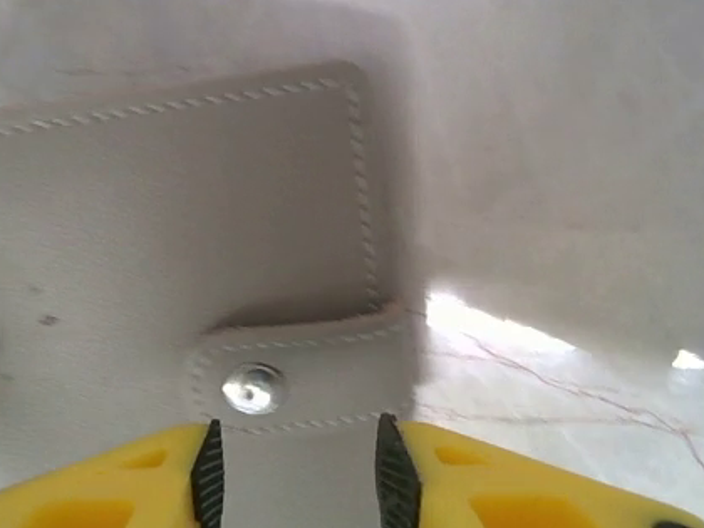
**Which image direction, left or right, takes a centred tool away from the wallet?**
Right

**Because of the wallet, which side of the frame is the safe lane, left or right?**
Right

